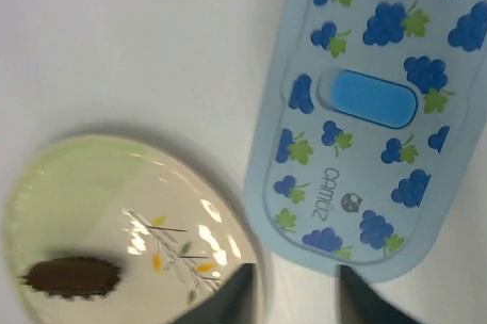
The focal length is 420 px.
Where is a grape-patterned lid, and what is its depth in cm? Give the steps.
Position in the image: (394, 50)
Edge pixels: (268, 78), (481, 127)
Size in the image = √((481 - 268)² + (127 - 78)²) = 219 px
Real size ≈ 10.0 cm
Distance = focal length × real size / size in the image = 420 × 10.0 / 219 = 19.2 cm
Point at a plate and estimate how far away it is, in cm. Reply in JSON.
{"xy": [110, 197], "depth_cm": 28.7}
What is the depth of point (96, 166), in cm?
28.2
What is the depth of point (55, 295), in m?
0.329
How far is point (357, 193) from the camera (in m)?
0.206
